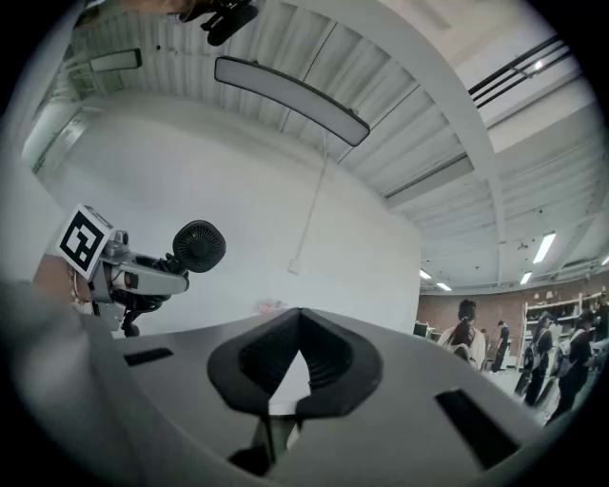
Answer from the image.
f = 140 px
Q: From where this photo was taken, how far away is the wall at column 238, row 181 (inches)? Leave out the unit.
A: 37.9
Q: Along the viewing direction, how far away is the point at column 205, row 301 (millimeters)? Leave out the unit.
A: 734
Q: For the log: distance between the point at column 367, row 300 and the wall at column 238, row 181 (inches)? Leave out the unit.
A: 57.8
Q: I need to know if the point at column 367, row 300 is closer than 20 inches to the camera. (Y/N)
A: N
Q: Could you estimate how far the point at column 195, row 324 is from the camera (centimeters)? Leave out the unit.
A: 67.8
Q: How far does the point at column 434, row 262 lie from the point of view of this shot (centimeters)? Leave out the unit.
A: 265.9
